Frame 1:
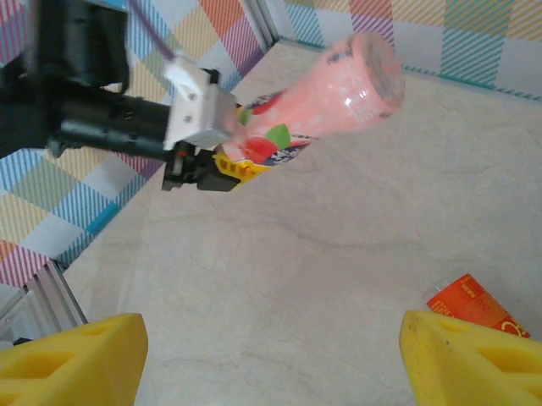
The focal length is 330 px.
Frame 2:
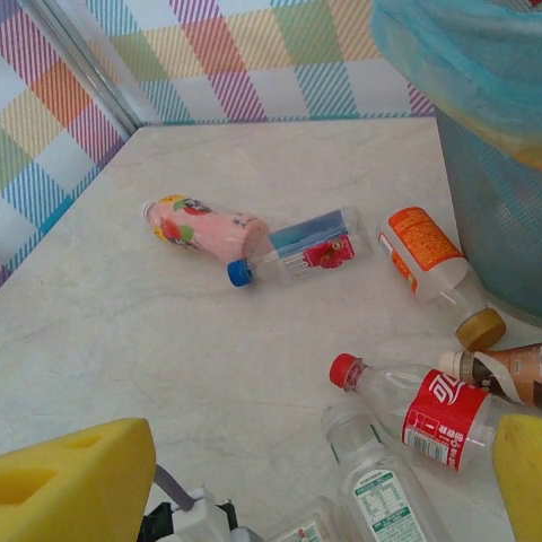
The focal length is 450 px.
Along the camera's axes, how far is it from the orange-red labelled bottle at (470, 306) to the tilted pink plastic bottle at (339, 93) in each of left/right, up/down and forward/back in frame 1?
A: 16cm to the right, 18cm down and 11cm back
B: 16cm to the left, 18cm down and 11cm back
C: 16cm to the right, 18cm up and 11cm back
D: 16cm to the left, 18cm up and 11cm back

D: 16cm to the left, 18cm up and 11cm back

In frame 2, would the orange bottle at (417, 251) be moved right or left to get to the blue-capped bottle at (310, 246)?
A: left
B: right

A: left

